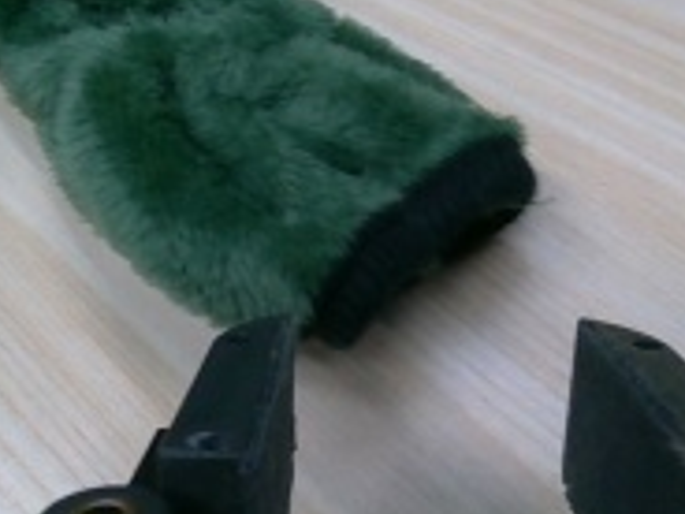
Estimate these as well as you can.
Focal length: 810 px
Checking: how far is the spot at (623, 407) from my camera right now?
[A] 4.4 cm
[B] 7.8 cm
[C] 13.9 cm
B

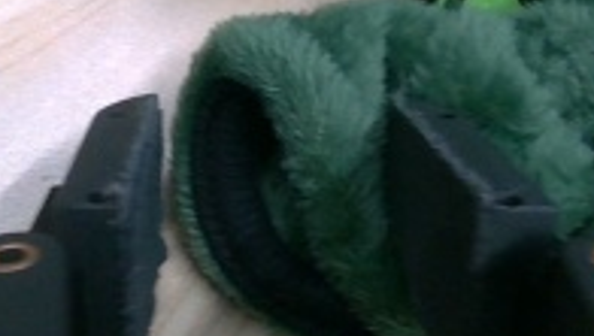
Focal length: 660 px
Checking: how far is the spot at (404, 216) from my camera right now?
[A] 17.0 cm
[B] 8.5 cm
B

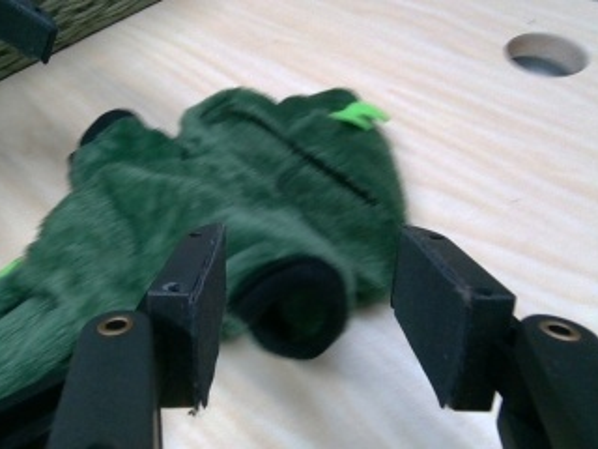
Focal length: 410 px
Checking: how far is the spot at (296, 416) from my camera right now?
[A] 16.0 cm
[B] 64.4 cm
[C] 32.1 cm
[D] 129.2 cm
A

